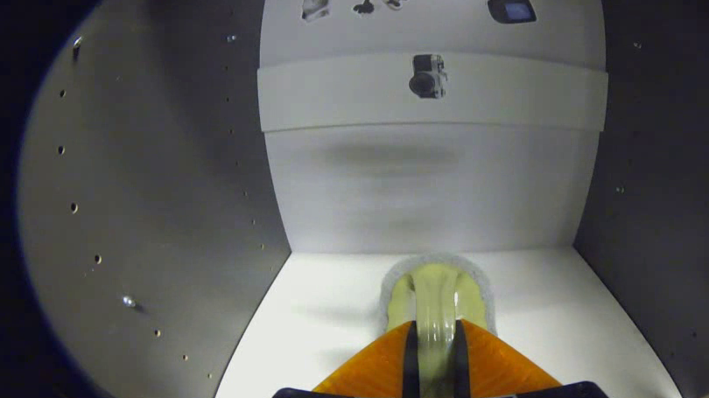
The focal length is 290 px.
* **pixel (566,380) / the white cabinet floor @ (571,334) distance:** 5 centimetres
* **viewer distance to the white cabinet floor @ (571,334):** 15 centimetres
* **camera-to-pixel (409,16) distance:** 21 centimetres
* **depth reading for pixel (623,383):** 9 centimetres
